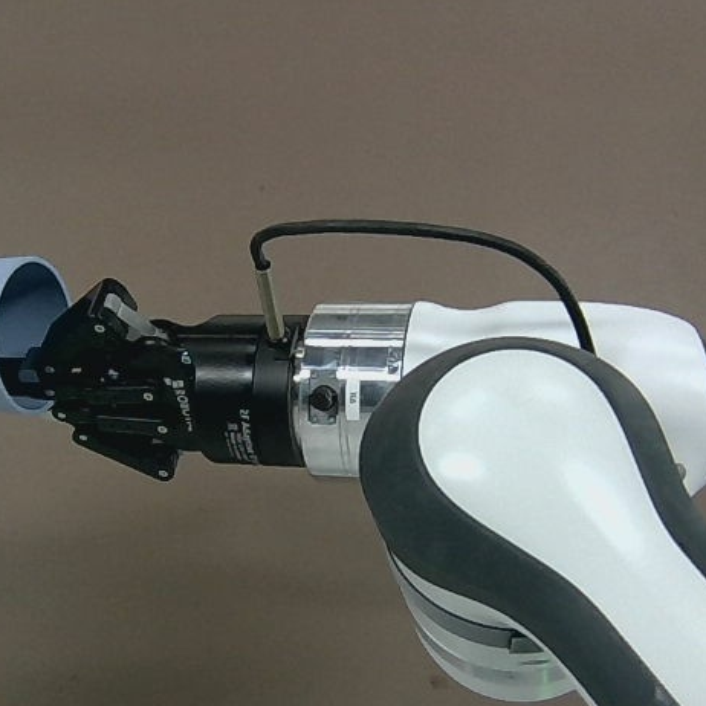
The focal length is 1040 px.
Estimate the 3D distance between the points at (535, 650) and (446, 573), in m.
0.078
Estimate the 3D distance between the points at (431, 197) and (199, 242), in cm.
19.8
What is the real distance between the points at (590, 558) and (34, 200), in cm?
66.8
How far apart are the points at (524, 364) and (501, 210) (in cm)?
57.1
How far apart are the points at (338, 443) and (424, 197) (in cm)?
46.3
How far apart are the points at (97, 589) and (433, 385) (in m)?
0.543
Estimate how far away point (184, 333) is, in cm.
50.2
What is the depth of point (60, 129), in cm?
87.9
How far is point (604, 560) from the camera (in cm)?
32.0
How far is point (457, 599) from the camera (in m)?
0.364
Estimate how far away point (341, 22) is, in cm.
88.4
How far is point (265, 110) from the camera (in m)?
0.880
